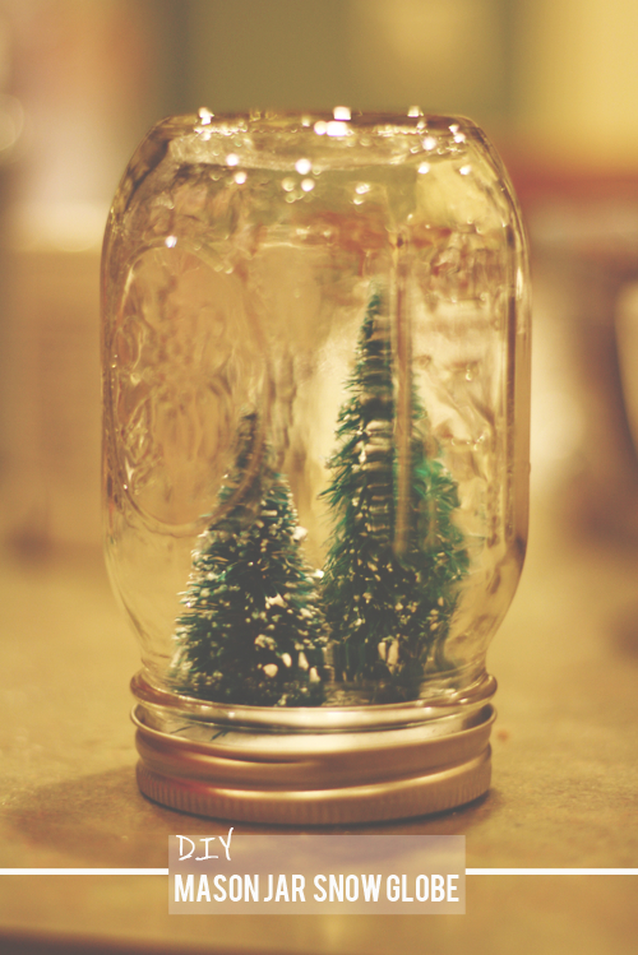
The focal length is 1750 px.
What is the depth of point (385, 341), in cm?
34.0
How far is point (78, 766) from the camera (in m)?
0.365
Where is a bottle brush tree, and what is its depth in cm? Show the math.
Location: (365, 534)
Edges: (377, 293), (396, 699)
Span in the image = √((396 - 377)² + (699 - 293)²) = 406 px
Actual span ≈ 7.8 cm
Distance from the camera = focal length × actual span / span in the image = 1750 × 7.8 / 406 = 33.6 cm
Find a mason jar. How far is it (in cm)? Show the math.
Location: (317, 459)
Edges: (311, 821), (317, 117)
Span in the image = √((317 - 311)² + (821 - 117)²) = 704 px
Actual span ≈ 13.9 cm
Distance from the camera = focal length × actual span / span in the image = 1750 × 13.9 / 704 = 34.6 cm
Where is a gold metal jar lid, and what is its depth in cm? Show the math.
Location: (317, 772)
Edges: (138, 777), (490, 766)
Span in the image = √((490 - 138)² + (777 - 766)²) = 352 px
Actual span ≈ 6.6 cm
Distance from the camera = focal length × actual span / span in the image = 1750 × 6.6 / 352 = 32.8 cm
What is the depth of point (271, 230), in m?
0.352
